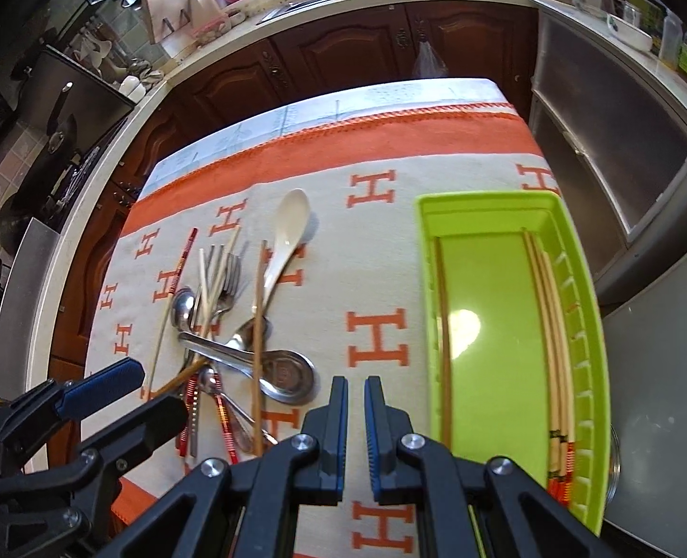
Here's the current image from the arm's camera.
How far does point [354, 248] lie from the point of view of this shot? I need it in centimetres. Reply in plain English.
Estimated at 25.7 cm.

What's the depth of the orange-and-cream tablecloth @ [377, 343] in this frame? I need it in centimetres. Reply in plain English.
Around 21.5 cm.

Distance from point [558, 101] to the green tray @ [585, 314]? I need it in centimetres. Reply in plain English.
Approximately 74.6 cm.

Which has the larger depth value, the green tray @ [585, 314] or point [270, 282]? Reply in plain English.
Probably point [270, 282].

